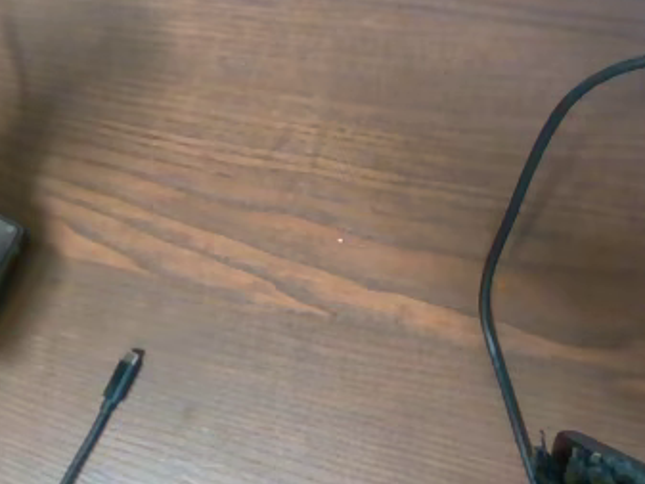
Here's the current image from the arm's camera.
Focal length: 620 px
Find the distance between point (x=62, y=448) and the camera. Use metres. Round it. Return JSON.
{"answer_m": 0.32}

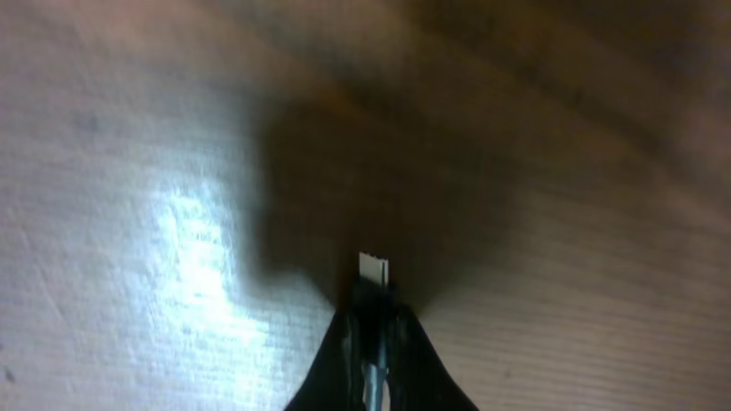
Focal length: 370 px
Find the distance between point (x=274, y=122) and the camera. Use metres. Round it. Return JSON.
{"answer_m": 0.08}

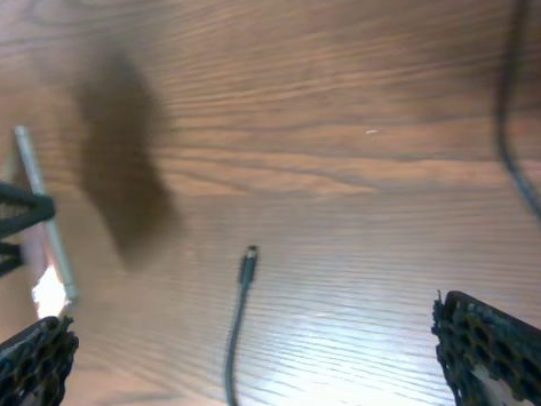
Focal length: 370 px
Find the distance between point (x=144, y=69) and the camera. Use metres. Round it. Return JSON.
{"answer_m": 0.37}

